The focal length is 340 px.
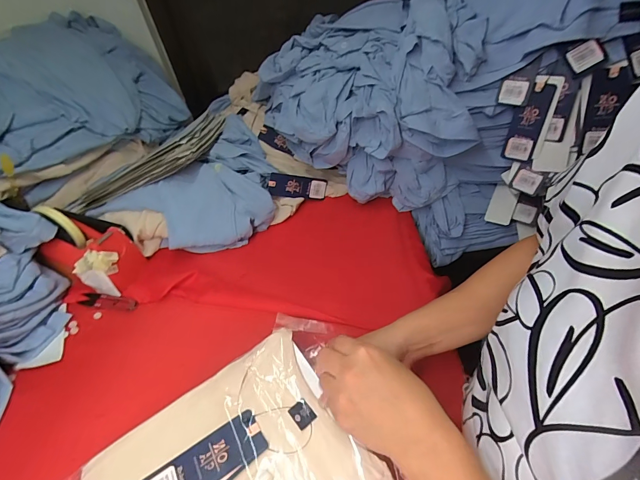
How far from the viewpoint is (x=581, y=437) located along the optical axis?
19.5cm

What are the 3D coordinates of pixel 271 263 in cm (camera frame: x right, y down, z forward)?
(-8.3, 4.0, 58.5)

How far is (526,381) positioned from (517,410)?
24 mm

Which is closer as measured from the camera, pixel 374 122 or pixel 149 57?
pixel 374 122

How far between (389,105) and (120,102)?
612 mm

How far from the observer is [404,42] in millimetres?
512

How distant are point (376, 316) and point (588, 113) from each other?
421 millimetres

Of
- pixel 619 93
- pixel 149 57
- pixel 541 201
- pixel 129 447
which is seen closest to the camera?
pixel 129 447

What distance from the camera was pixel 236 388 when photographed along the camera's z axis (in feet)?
1.224

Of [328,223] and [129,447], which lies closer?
[129,447]

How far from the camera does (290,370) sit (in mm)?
382

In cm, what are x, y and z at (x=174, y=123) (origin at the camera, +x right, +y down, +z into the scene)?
(-37.8, -30.2, 88.8)

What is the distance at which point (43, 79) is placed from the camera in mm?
683

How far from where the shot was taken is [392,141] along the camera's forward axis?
0.534 metres

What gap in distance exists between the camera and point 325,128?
0.582 m

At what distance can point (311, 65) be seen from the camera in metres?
0.585

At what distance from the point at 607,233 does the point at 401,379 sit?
180mm

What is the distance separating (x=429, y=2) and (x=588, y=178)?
1.322 feet

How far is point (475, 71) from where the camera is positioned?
1.664ft

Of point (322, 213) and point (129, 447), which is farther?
point (322, 213)

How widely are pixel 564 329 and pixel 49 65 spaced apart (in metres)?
0.961

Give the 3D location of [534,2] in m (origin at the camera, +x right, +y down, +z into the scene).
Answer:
(0.294, -0.325, 0.468)

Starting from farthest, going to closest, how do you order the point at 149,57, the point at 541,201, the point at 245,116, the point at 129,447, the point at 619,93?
the point at 149,57, the point at 245,116, the point at 541,201, the point at 619,93, the point at 129,447
